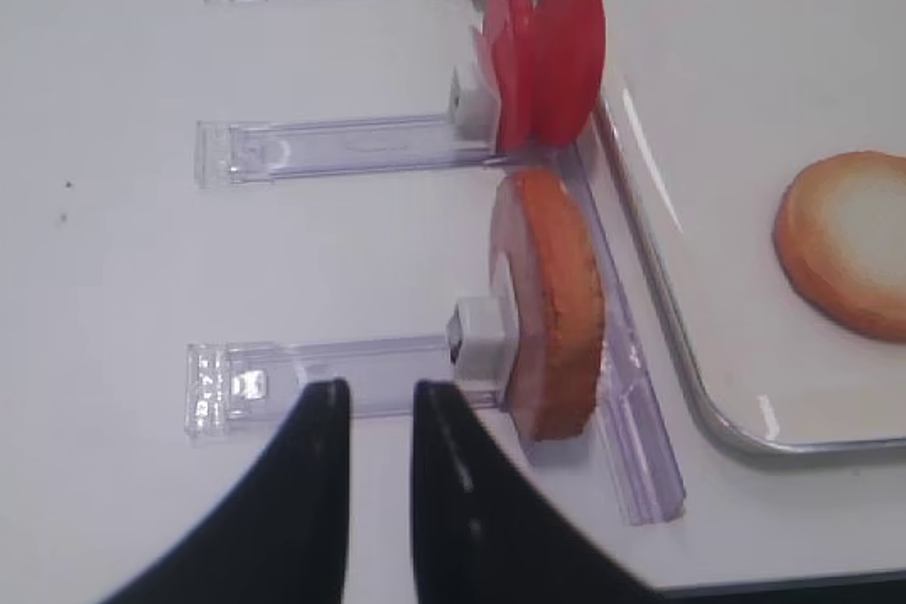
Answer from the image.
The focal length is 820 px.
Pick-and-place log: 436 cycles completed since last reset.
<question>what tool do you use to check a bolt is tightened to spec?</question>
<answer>a torque wrench</answer>
<question>Under 40 centimeters from my fingertips to the upright bun @ [549, 301]? (Y/N)</question>
<answer>Y</answer>
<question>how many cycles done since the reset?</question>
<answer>436 cycles</answer>
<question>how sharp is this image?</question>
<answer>a bit soft and grainy</answer>
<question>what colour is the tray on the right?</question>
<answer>white</answer>
<question>How far do I need to slide sideways to line up with the placed bun @ [856, 242]?</question>
<answer>About 20.0 centimeters right, I think.</answer>
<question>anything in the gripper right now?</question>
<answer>no, it's empty</answer>
